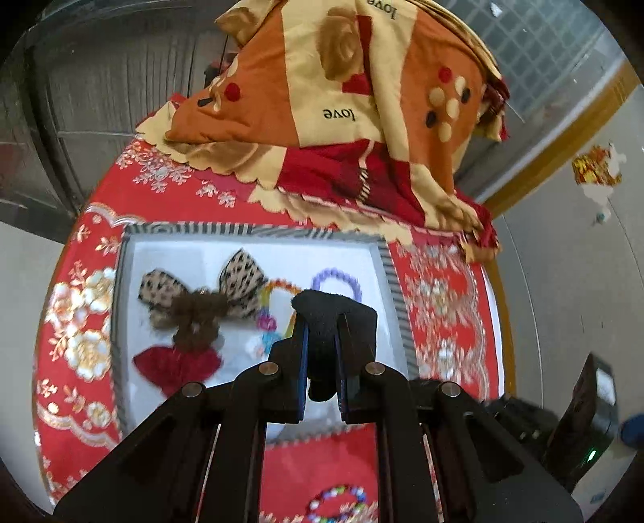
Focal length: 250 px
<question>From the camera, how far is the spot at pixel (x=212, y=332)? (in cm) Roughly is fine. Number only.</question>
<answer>20</answer>
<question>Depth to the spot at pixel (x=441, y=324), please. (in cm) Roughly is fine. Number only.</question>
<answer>36</answer>
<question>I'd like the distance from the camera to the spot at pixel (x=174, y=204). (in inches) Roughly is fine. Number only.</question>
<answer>11</answer>
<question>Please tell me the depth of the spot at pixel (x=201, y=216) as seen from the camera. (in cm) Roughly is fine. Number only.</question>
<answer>29</answer>
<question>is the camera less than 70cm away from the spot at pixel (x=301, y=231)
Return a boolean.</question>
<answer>true</answer>
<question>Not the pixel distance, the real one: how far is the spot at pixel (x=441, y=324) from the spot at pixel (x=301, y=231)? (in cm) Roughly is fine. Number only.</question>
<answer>27</answer>
